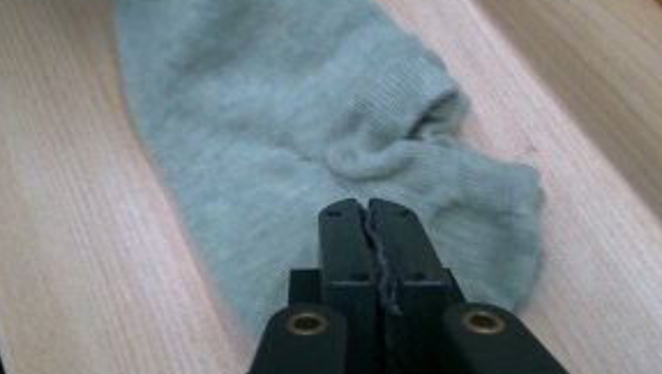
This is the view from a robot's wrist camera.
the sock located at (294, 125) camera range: 13.8 cm
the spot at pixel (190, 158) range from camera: 14.4 cm
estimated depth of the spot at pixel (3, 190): 15.2 cm
